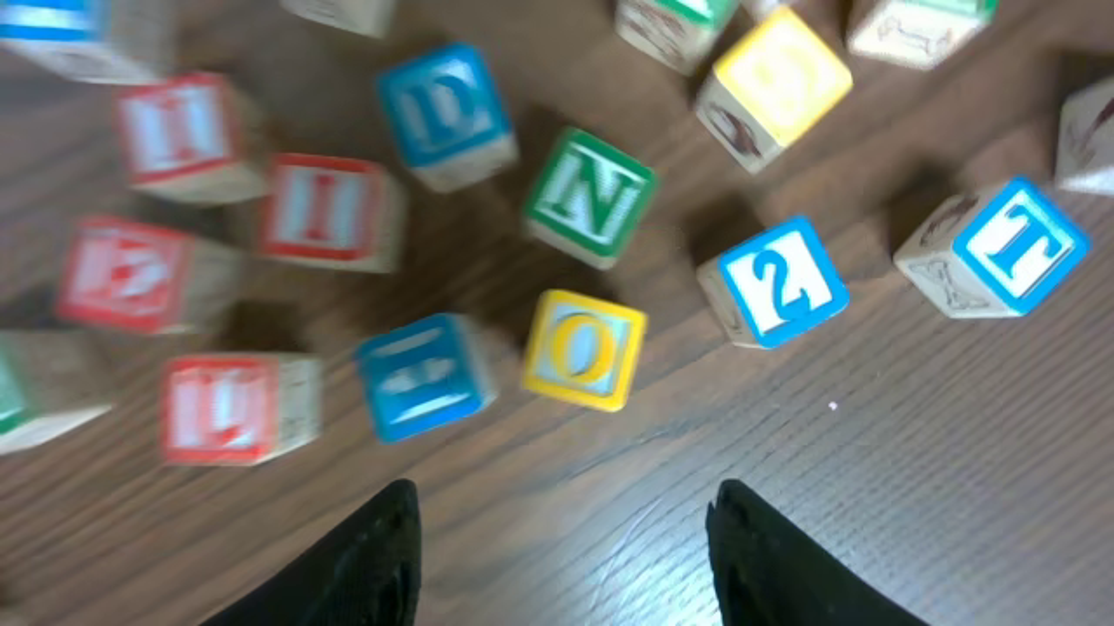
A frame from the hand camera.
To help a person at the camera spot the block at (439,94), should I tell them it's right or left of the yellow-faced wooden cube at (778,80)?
left
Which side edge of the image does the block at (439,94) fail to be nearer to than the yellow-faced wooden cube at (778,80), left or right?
right
